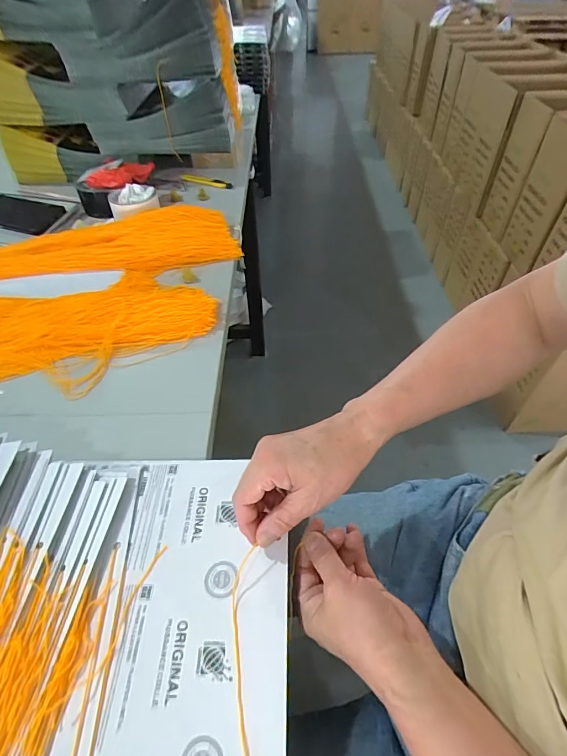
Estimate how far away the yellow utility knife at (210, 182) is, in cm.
86.3
